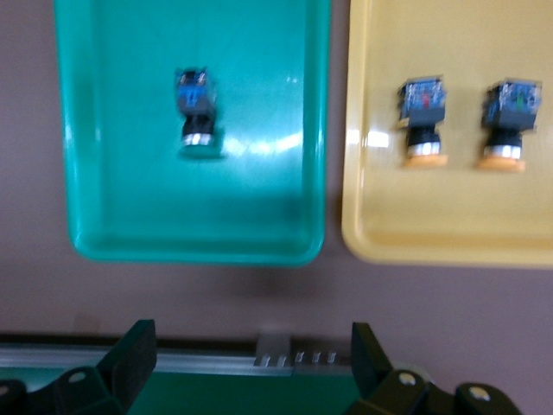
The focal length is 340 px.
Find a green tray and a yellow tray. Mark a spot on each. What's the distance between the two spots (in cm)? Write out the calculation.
Green tray: at (144, 202), depth ≈ 34.6 cm
Yellow tray: at (458, 213), depth ≈ 34.0 cm
Difference in the image plane ≈ 32.3 cm
Depth difference = 34.6 - 34.0 = 0.6 cm
Total distance = sqrt(difference in the image plane^2 + depth difference^2) = sqrt(32.3^2 + 0.6^2) = 32.3 cm
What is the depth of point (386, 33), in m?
0.320
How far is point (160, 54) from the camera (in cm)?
32.9
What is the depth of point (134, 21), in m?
0.326
